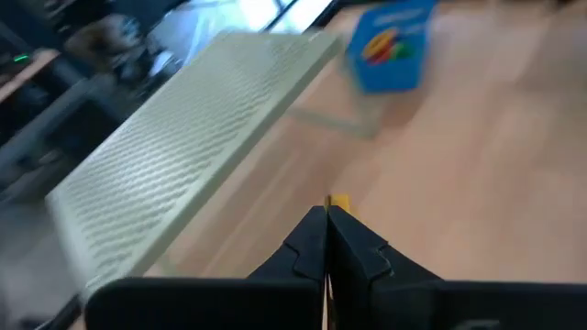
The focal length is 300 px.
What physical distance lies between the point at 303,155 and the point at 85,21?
3208 millimetres

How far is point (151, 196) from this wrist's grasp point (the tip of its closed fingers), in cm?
21.1

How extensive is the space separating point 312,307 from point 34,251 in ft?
9.191

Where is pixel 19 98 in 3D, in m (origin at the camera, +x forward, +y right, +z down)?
(2.390, -2.248, -0.564)

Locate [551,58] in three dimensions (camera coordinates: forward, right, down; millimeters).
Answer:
(355, 308, -132)

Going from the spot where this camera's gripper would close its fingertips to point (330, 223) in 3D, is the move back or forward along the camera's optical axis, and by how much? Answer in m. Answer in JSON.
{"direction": "back", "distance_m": 0.019}

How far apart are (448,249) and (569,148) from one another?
15.5 centimetres

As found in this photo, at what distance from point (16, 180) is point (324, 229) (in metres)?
3.358

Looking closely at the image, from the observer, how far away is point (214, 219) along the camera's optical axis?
43.4cm

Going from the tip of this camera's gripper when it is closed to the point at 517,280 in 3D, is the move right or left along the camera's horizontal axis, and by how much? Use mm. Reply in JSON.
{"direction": "right", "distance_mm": 174}

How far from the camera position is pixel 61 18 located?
2.526 meters

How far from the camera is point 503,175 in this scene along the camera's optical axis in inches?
11.74

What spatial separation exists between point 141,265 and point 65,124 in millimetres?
2786

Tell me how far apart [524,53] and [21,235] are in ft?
10.396

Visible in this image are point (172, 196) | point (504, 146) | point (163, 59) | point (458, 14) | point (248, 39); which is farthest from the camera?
point (163, 59)

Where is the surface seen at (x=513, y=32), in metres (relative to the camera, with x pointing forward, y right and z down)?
(0.404, 0.299, -0.186)

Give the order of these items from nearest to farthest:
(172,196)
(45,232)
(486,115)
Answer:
(172,196) → (486,115) → (45,232)

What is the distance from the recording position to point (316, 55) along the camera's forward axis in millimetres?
288

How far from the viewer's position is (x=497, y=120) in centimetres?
33.7

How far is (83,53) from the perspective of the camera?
2711 millimetres

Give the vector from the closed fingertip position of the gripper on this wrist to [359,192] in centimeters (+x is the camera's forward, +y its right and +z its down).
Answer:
(24.9, 6.7, 1.0)

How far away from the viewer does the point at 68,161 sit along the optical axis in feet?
8.858

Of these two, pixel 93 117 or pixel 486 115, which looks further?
pixel 93 117

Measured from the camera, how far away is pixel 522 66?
366 mm

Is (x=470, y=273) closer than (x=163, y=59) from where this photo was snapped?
Yes

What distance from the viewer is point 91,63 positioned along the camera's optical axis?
2.776 metres
